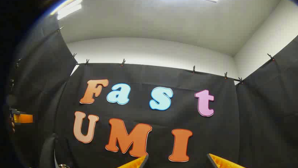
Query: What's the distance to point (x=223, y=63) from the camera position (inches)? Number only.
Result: 90.8
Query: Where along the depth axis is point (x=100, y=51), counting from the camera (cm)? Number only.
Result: 208.1
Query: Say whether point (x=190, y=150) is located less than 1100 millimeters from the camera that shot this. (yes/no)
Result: yes
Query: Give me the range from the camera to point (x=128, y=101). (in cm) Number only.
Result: 93.0
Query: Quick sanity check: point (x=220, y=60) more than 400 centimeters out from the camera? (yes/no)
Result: no
